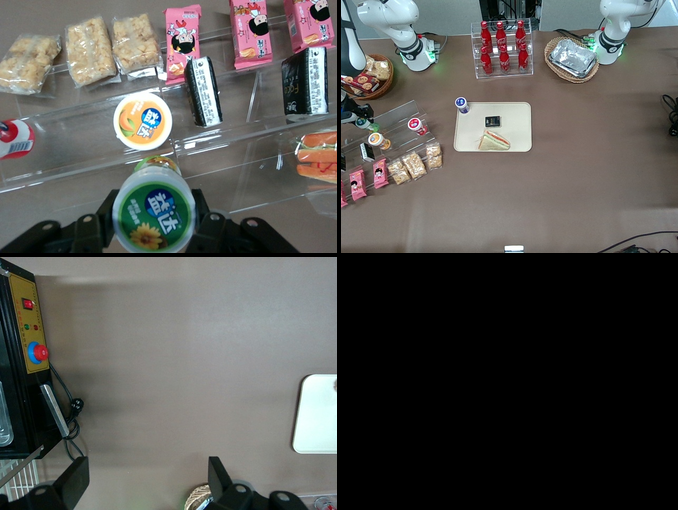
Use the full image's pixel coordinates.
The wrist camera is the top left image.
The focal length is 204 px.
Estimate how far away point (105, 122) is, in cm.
35.5
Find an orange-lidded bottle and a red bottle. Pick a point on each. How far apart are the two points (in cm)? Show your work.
Orange-lidded bottle: pixel (143, 122), depth ≈ 18.7 cm
Red bottle: pixel (13, 139), depth ≈ 22.7 cm
Gap across the image ≈ 15.3 cm
Depth gap = 22.7 - 18.7 = 4.0 cm
Total distance = √(gap across the image² + depth gap²) = √(15.3² + 4.0²) = 15.8 cm
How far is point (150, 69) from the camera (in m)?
0.319
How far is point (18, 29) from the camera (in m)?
0.350
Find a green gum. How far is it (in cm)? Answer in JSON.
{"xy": [153, 213], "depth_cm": 12.2}
